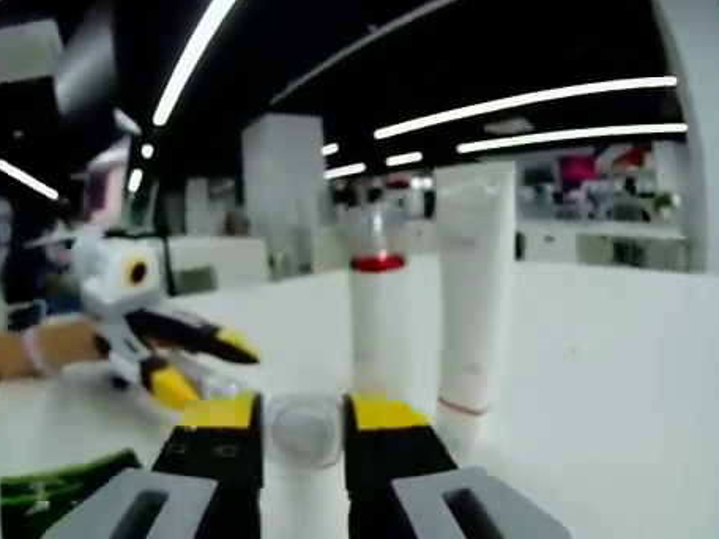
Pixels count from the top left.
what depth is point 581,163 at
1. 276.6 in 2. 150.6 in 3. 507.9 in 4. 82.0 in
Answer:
2
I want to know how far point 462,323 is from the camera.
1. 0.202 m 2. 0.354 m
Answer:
1
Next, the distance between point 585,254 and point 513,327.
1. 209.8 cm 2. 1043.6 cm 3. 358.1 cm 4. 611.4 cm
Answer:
1
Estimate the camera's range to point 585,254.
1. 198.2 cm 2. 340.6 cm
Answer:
1
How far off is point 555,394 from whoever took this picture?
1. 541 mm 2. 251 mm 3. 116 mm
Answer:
2
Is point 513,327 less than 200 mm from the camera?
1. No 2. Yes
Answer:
1
